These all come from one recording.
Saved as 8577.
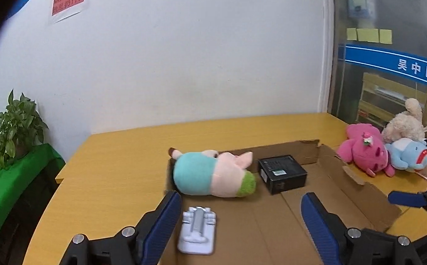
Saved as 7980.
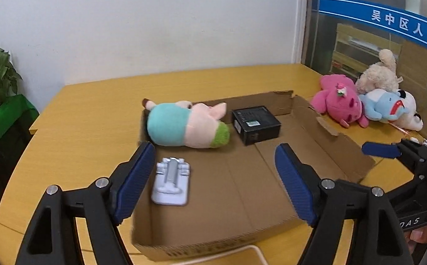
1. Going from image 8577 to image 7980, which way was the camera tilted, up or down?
Down
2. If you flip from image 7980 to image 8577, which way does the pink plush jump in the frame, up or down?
Down
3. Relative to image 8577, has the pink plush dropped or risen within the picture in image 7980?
Risen
